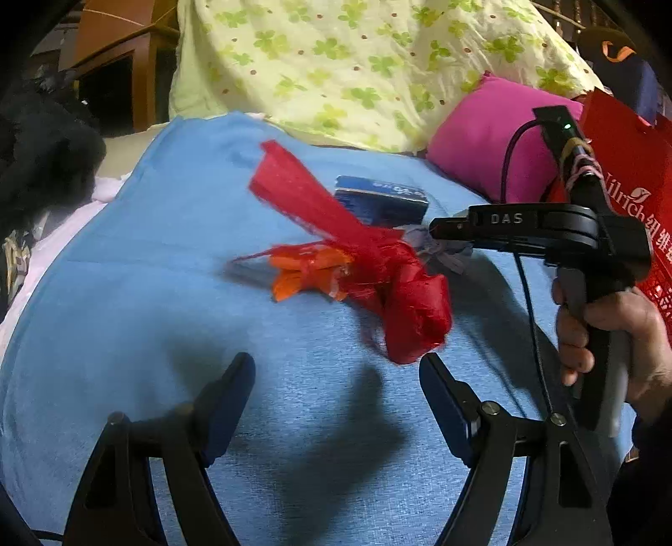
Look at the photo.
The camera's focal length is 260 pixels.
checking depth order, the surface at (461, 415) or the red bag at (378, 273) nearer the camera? The closer one is the surface at (461, 415).
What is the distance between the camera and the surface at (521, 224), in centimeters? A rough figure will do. Looks like 12 cm.
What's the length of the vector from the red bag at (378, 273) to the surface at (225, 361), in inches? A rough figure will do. Around 4 in.
